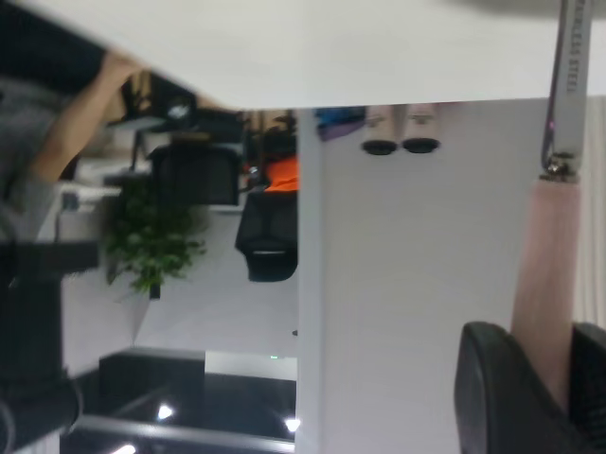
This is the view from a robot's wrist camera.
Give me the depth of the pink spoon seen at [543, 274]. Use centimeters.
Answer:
Close to 12.6 cm.
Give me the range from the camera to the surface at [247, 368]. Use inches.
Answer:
It's 197.2 in away.
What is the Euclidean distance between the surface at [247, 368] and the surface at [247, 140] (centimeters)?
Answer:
250.3 cm
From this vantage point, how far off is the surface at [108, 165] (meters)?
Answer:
It's roughly 4.455 m from the lens.
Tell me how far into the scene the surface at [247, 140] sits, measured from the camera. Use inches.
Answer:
Roughly 124.4 in.
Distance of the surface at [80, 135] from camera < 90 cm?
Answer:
No
